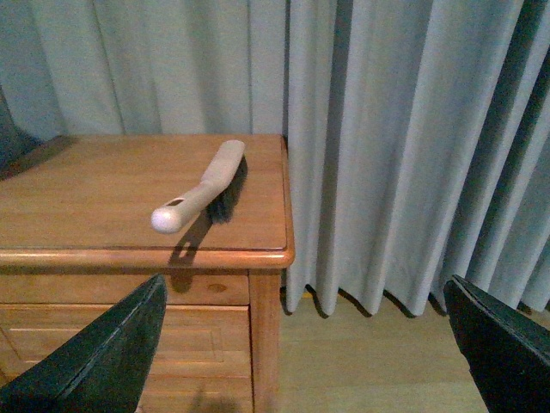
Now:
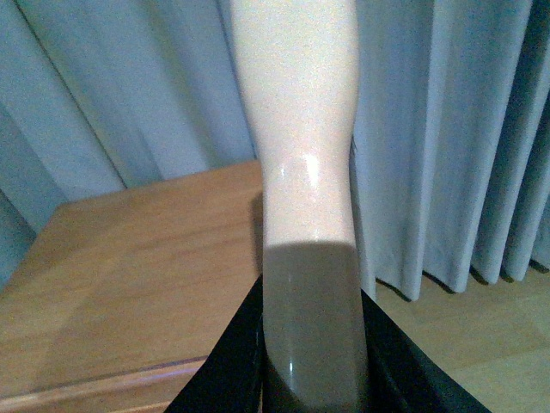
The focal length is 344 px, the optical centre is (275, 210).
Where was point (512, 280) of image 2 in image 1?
hidden
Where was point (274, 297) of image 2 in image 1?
moved
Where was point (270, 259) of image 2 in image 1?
moved
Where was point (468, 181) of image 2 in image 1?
[439, 201]
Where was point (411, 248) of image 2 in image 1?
[377, 257]
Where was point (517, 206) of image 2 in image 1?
[481, 239]
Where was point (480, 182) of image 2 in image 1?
[449, 203]
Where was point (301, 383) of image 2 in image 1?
out of view
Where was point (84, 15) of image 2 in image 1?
out of view
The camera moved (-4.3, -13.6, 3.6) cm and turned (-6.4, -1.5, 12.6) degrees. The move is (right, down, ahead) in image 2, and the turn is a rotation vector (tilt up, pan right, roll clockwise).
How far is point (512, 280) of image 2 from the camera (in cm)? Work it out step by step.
Same point in image 1: hidden, so can't triangulate
Depth ≈ 104.2 cm
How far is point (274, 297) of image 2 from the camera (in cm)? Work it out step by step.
Same point in image 1: it moved, so can't triangulate
Depth ≈ 7.6 cm
